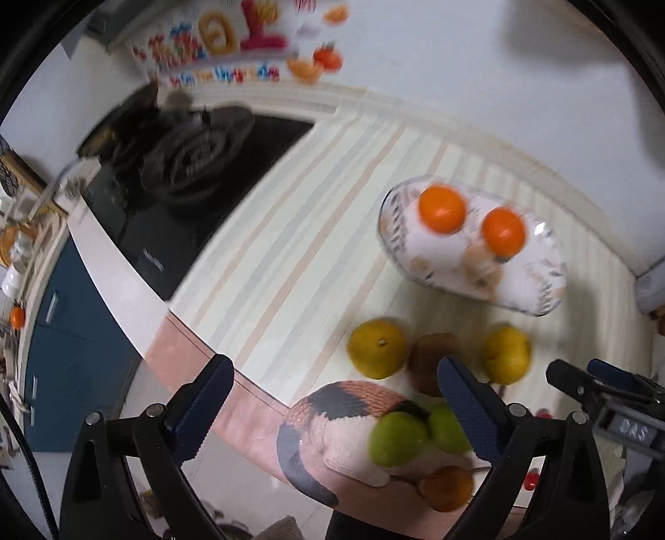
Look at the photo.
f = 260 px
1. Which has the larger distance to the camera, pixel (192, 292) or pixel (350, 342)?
pixel (192, 292)
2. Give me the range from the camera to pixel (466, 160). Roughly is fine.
approximately 353 mm
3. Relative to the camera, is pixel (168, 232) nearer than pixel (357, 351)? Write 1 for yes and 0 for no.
0
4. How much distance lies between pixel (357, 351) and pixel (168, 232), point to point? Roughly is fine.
approximately 357 mm
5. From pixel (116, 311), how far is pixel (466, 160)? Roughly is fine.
approximately 657 mm
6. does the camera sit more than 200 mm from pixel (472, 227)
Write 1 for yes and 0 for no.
1
